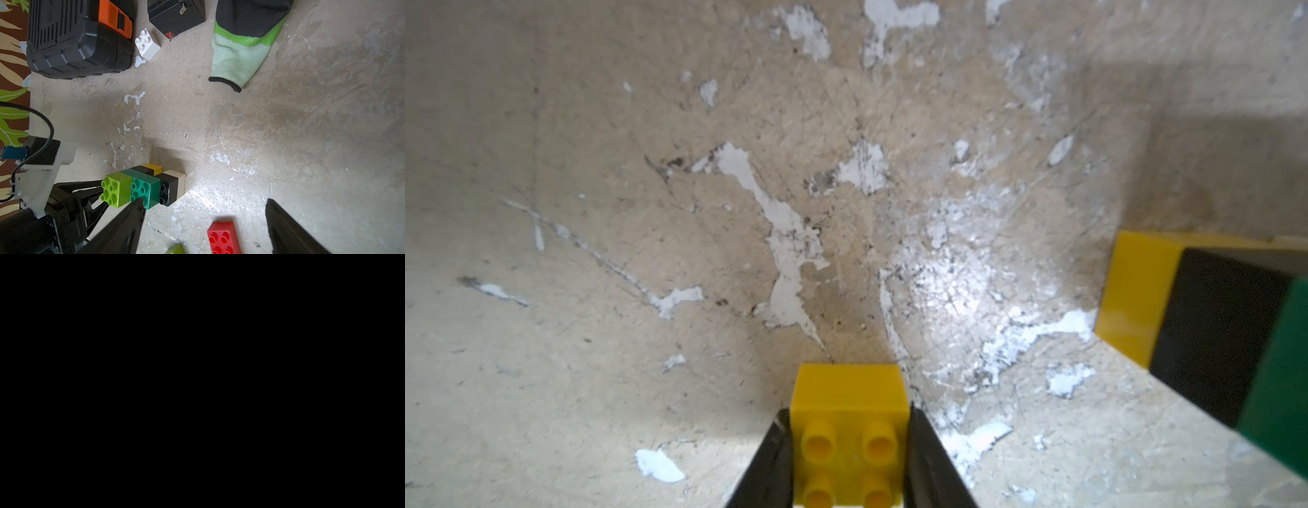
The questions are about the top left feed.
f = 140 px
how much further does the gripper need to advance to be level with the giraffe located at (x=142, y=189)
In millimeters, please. 64 mm
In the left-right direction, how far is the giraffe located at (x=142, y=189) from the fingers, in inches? left: 2.9 in
